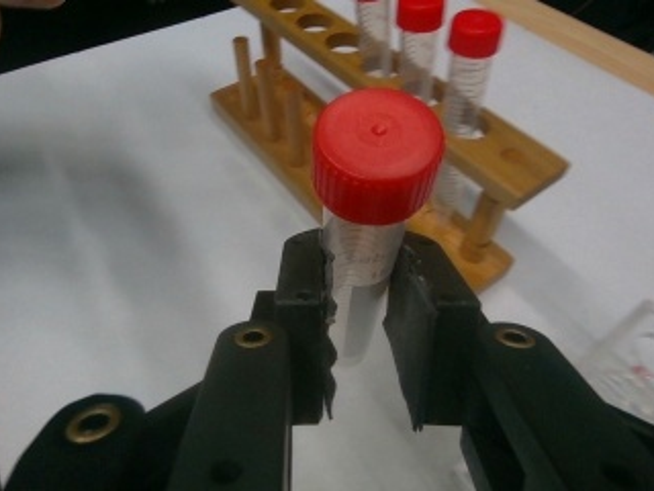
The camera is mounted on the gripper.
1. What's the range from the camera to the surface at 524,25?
0.475 m
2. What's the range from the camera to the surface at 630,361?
0.156 m
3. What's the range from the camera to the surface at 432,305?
0.074 m
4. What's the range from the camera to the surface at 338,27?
0.261 m
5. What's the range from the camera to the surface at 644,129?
0.341 m
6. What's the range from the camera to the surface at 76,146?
0.325 m
